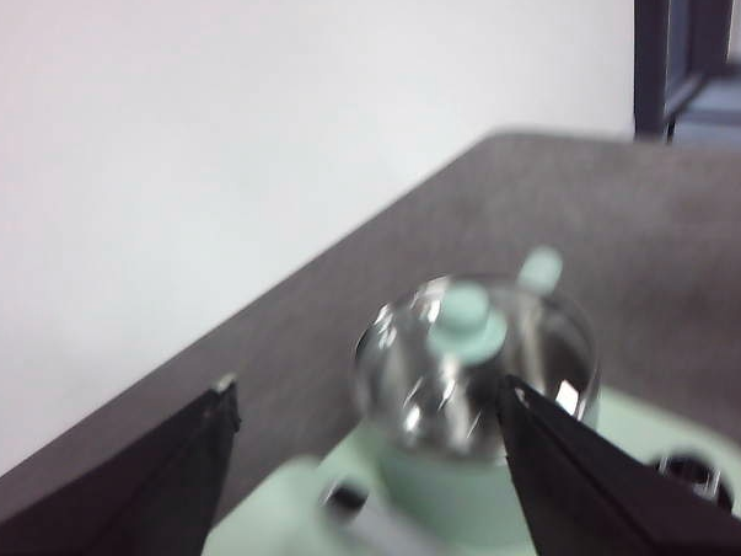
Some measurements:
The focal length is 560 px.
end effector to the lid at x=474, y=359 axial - 20.4 centimetres.
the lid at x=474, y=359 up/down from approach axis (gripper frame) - Down by 11.1 centimetres.
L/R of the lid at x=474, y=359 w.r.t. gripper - Right.
